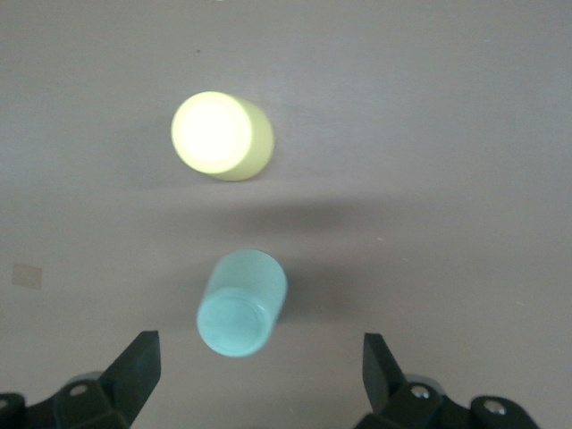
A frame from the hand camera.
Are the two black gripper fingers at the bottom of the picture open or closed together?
The gripper fingers are open, with a wide gap between them.

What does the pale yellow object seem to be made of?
It seems to be made of plastic.

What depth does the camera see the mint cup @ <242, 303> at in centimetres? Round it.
26cm

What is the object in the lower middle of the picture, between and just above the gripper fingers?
It is a mint-coloured cup.

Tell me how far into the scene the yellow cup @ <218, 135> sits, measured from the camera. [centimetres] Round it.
24cm

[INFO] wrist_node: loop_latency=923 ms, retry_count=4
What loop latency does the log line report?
The log line reports a loop latency of 923 ms.

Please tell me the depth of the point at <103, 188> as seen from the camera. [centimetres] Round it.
33cm

